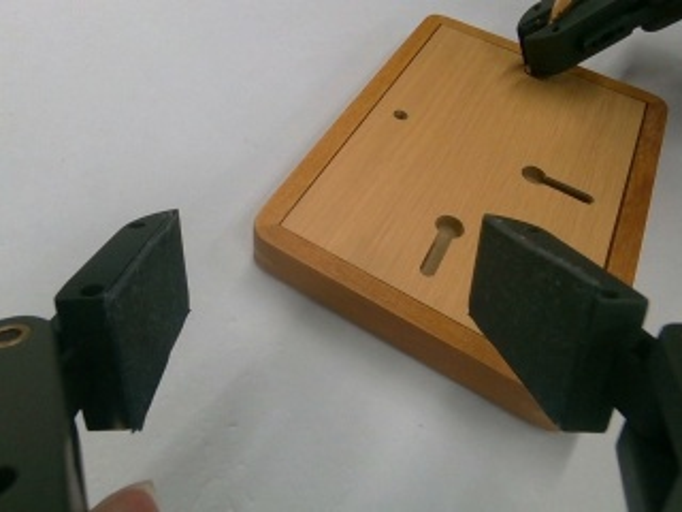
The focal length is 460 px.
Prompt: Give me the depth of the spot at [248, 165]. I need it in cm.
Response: Looks like 19.8 cm.

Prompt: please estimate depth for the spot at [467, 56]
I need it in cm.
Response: Estimated at 22.9 cm.

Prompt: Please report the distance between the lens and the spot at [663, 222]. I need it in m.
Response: I'd say 0.215 m.

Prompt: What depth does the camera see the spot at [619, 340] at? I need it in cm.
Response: The depth is 7.7 cm.

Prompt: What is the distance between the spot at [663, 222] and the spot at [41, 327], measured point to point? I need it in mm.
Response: I get 240 mm.

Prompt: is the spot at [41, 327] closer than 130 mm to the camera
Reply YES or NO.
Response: YES

